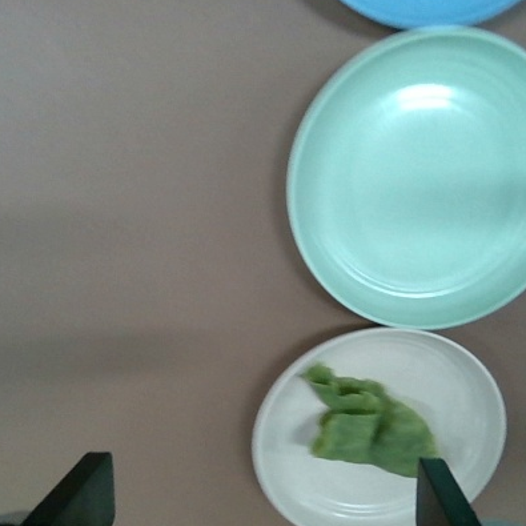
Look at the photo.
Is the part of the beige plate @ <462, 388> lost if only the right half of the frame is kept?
no
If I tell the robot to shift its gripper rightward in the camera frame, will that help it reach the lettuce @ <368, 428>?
yes
